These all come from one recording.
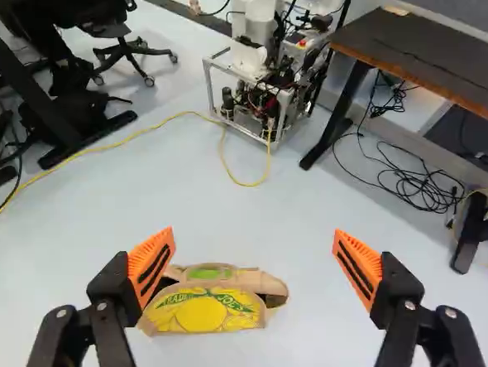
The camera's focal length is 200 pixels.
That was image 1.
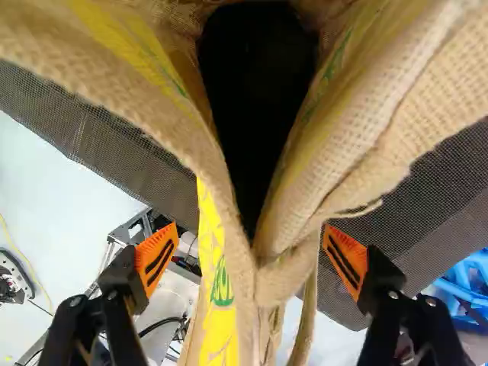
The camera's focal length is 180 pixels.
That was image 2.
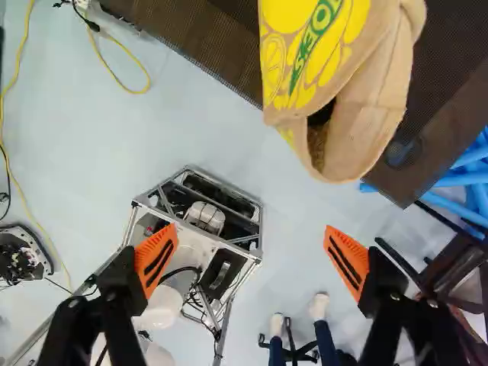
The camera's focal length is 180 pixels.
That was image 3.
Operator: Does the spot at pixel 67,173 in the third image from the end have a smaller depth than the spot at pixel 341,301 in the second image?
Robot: No
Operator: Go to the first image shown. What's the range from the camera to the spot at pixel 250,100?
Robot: About 114 centimetres
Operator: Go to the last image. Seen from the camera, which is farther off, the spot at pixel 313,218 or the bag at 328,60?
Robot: The spot at pixel 313,218
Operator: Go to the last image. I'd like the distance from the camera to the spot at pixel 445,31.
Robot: About 35 centimetres
